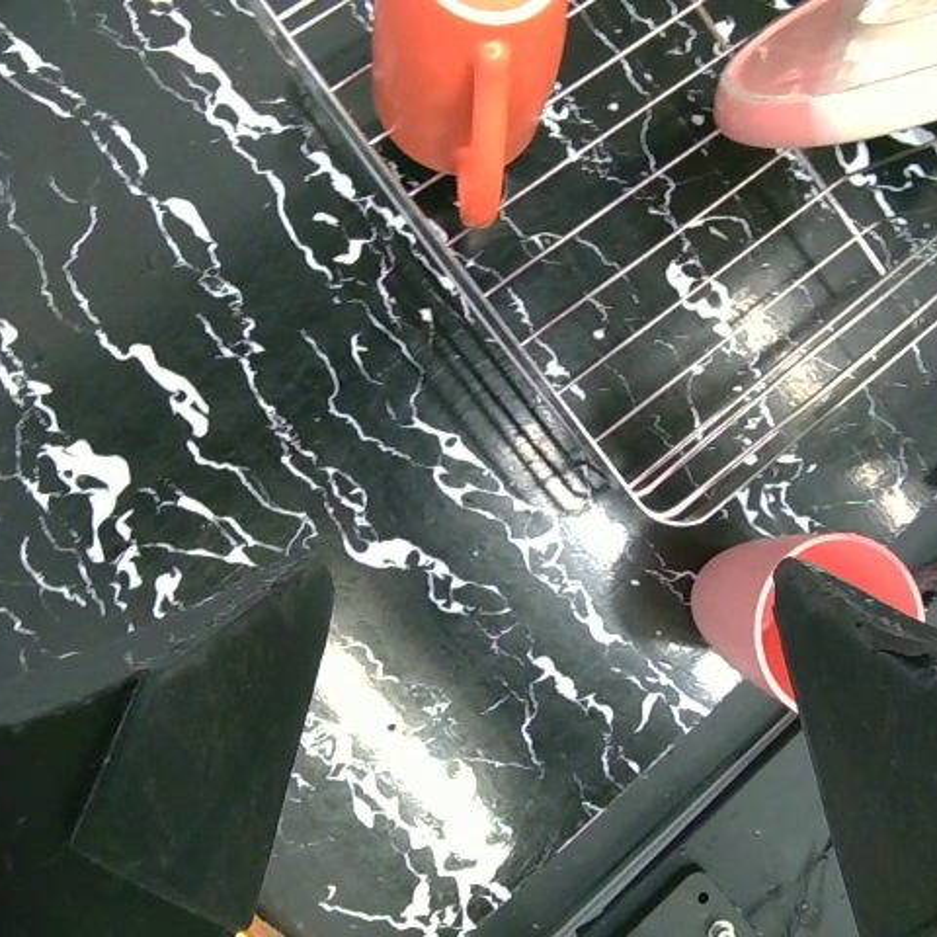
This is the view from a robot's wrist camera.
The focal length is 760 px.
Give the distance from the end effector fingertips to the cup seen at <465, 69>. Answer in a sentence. The cup seen at <465, 69> lies roughly 22.1 cm from the fingertips.
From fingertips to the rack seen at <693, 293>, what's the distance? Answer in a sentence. The distance from the fingertips to the rack seen at <693, 293> is 30.2 cm.
